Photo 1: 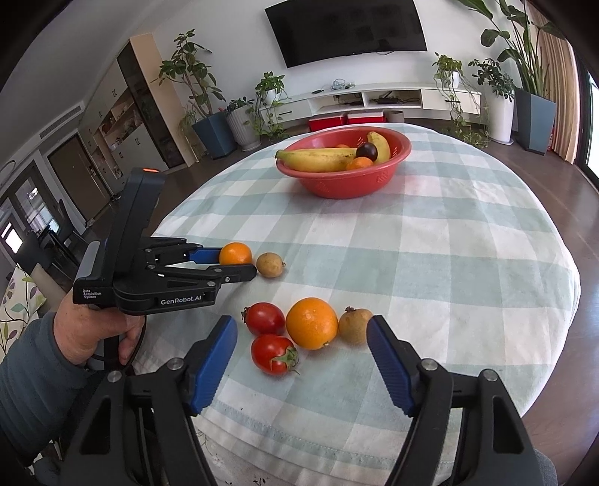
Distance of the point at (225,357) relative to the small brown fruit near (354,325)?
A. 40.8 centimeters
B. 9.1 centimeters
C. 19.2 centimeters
B. 9.1 centimeters
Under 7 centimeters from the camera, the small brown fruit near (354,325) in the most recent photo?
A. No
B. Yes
A. No
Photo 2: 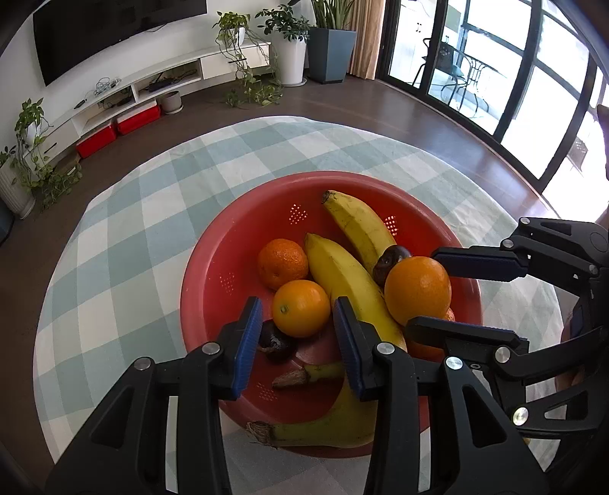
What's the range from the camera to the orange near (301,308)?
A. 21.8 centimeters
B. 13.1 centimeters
B. 13.1 centimeters
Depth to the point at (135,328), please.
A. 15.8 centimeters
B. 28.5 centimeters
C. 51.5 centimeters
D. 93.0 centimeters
A. 15.8 centimeters
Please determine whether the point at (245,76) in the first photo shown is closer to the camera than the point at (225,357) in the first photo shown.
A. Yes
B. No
B. No
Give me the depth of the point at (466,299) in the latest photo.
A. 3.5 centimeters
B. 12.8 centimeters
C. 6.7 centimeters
B. 12.8 centimeters
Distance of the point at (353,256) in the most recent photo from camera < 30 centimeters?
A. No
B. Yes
B. Yes
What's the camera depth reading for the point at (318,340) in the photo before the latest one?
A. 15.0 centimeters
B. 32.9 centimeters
A. 15.0 centimeters
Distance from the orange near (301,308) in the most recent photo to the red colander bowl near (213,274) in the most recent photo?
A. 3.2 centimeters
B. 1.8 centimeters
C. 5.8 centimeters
C. 5.8 centimeters
